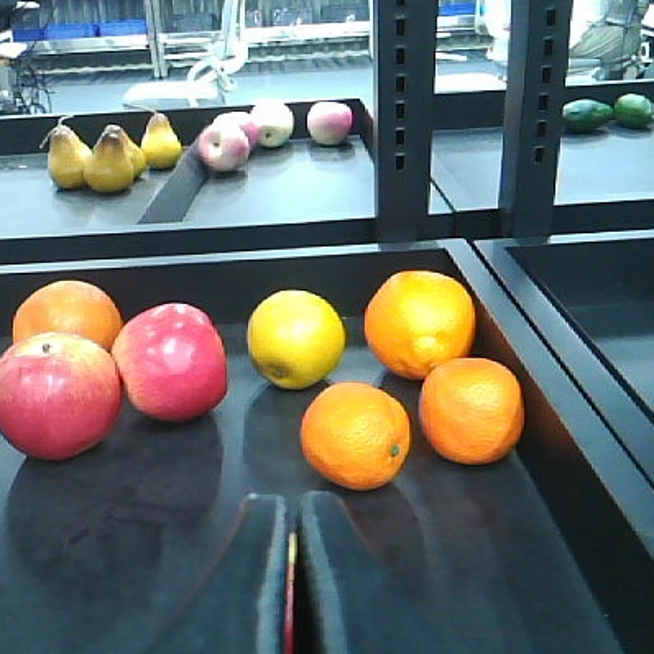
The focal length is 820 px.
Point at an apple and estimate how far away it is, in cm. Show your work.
Position in the image: (53, 382)
Edges: (55, 332), (55, 459)
Apparent size = 459 − 332 = 127 px
Real size ≈ 9.4 cm
Depth = focal length × real size / apparent size = 820 × 9.4 / 127 = 60.7 cm
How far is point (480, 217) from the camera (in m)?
0.889
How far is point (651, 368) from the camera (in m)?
0.708
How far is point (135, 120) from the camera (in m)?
1.469
